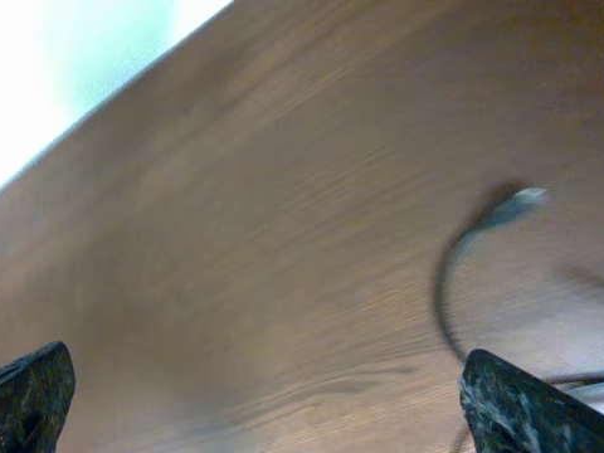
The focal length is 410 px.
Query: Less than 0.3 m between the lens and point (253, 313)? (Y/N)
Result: N
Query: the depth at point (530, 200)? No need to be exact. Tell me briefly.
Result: Close to 0.35 m.
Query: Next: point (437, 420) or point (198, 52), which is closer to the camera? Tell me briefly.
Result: Should be point (437, 420).
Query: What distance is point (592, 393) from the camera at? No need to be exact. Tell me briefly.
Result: 0.34 m.
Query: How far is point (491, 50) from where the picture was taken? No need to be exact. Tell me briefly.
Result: The camera is 0.37 m from point (491, 50).
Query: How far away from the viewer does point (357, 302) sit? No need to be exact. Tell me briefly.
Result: Approximately 0.39 m.
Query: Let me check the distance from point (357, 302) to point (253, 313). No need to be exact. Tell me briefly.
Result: Estimated: 0.11 m.
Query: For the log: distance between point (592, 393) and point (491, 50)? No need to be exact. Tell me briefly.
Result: Roughly 0.29 m.
